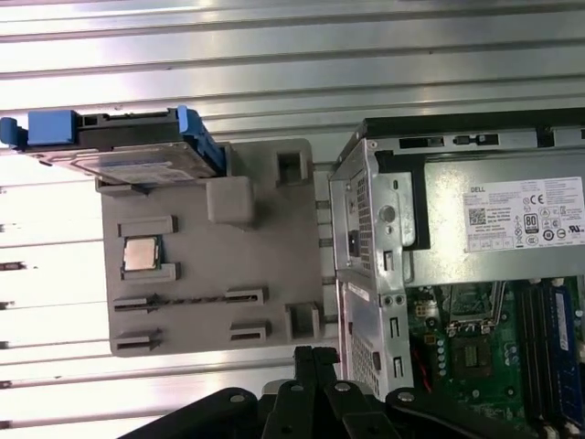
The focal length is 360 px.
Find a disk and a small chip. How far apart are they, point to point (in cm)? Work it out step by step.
Disk: pixel (118, 151), depth ≈ 22.6 cm
Small chip: pixel (143, 254), depth ≈ 35.6 cm
Difference across the image ≈ 8.4 cm
Depth difference = 35.6 - 22.6 = 13.0 cm
Distance = sqrt(difference across the image^2 + depth difference^2) = sqrt(8.4^2 + 13.0^2) = 15.5 cm
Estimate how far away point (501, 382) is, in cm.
36.0
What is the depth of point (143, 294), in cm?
36.2
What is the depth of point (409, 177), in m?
0.21
